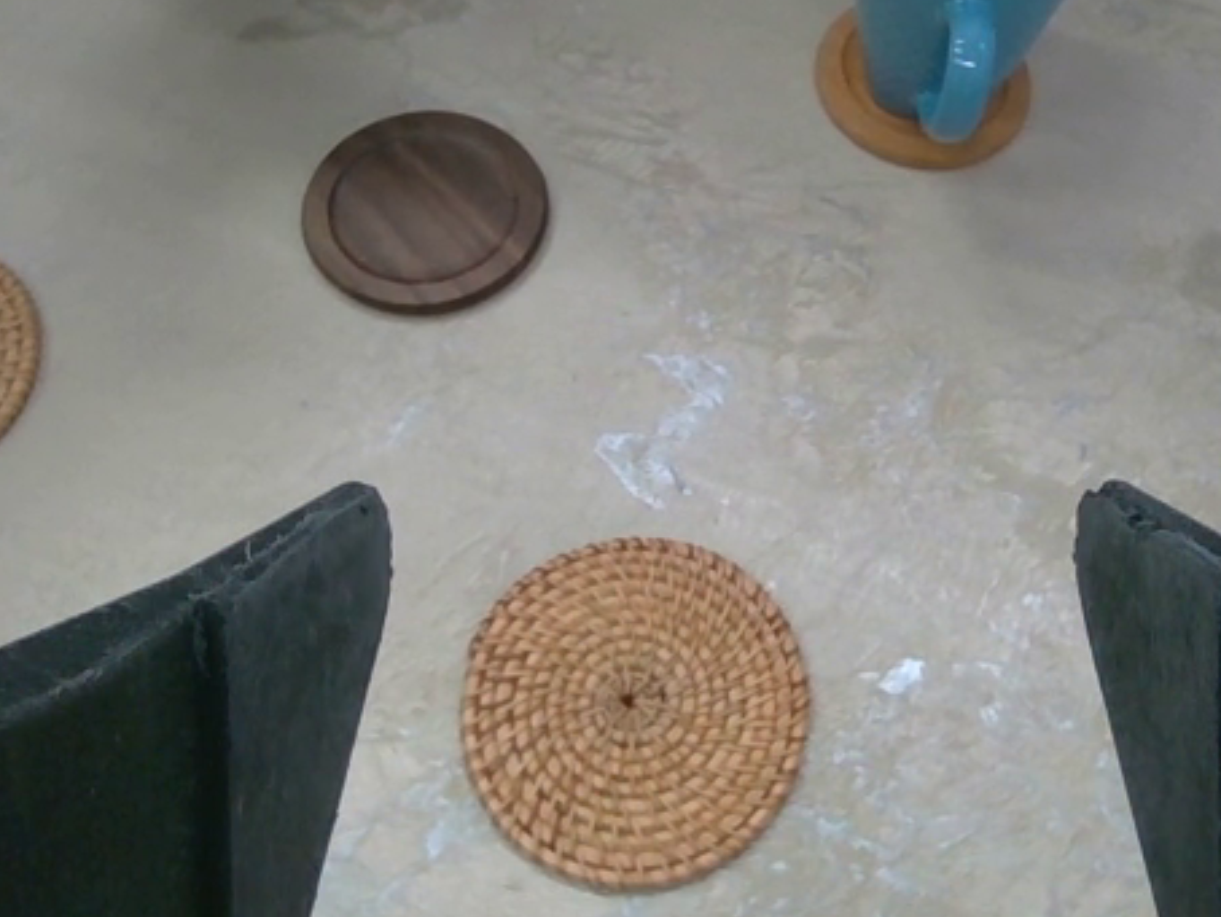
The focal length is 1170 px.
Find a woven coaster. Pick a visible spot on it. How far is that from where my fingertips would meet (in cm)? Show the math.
Where the fingertips would meet: pixel (732, 505), depth ≈ 15.0 cm
Woven coaster: pixel (641, 687), depth ≈ 36.2 cm
Ahead = object depth − fingertip depth = 36.2 − 15.0 = 21.2 cm
Right of the fingertips ≈ -3.1 cm
Down from the fingertips ≈ 7.8 cm
Distance = √(ahead² + right² + down²) = √(21.2² + (-3.1)² + 7.8²) = 22.8 cm
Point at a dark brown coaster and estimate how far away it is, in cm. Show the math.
Location: (426, 197)
Edge pixels: (305, 212), (547, 212)
Apparent size = 547 − 305 = 242 px
Real size ≈ 8.9 cm
Depth = focal length × real size ÷ apparent size = 1170 × 8.9 ÷ 242 = 43.0 cm
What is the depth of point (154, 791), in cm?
8.9
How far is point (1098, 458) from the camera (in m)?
0.41
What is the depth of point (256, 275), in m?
0.42
